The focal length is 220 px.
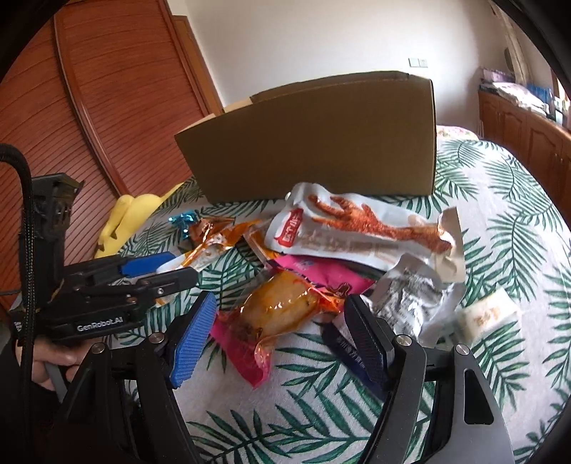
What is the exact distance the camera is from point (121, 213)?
1.951ft

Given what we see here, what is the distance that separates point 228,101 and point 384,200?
2249mm

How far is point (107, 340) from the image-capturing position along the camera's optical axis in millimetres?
168

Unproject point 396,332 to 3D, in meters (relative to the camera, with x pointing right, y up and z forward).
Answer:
(0.064, -0.052, 0.099)

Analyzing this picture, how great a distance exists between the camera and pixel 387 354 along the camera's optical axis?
2.48 inches

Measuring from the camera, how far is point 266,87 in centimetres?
171.6

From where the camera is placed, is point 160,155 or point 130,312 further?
point 160,155

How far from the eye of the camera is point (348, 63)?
134.8 centimetres

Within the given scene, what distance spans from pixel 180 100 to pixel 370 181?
3.760 ft

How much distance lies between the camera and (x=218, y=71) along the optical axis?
5.479 ft

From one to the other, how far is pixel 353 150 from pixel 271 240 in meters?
0.115

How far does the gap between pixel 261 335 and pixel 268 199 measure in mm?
190

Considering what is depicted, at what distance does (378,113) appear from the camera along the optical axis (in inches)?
6.03

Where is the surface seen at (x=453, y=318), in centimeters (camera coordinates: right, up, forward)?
(11.1, -5.2, 10.0)

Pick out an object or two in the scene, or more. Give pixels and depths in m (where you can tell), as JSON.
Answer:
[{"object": "white chicken-foot packet", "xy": [360, 228], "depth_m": 0.162}, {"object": "pink packet", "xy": [321, 271], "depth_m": 0.162}, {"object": "small white packet", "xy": [489, 318]}, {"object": "clear orange packet", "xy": [275, 311]}, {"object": "wooden door", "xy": [107, 89]}, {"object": "wooden cabinet", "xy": [528, 125]}]

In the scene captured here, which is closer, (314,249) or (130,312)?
(130,312)

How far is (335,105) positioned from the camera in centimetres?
16.2

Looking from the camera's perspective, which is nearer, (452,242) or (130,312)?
(130,312)
